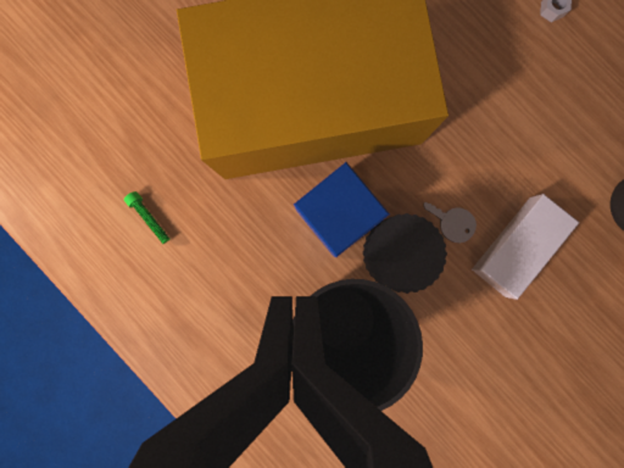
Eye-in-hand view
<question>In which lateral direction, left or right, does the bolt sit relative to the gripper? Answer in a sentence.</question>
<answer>To reach the bolt, the hand has to go left.</answer>
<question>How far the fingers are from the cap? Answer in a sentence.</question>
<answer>From the end effector fingertips to the cap it is 204 mm.</answer>
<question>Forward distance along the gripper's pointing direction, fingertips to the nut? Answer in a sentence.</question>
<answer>The approach-axis offset between the TCP and the nut is 299 mm.</answer>
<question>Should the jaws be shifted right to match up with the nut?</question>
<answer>Yep.</answer>
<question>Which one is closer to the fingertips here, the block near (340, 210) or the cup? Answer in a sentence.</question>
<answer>Checking the block near (340, 210) against the cup, the one nearer my gripper is the block.</answer>
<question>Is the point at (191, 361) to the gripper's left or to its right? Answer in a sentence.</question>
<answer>Compared with the jaws, the point at (191, 361) is off to the left.</answer>
